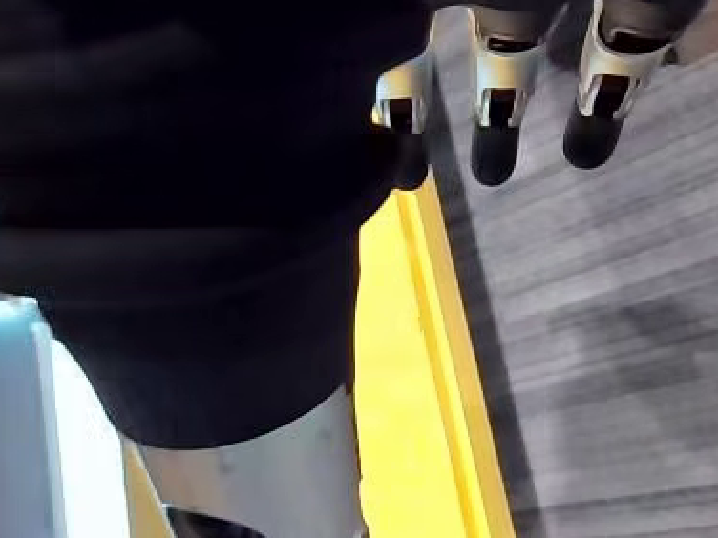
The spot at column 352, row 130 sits 6.3 cm from the camera.
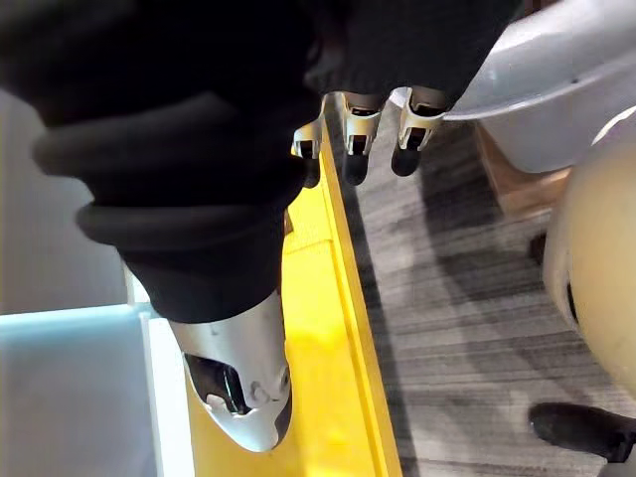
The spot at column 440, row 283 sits 60.6 cm from the camera.
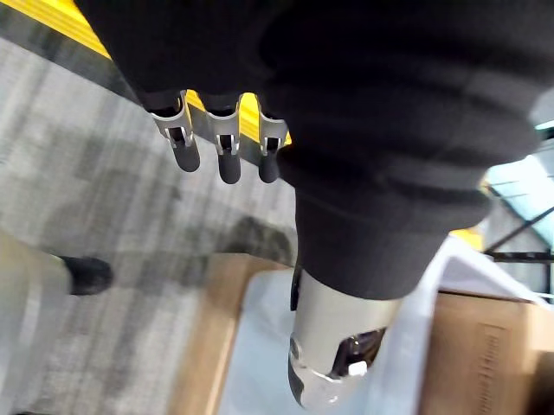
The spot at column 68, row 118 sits 49.4 cm from the camera.
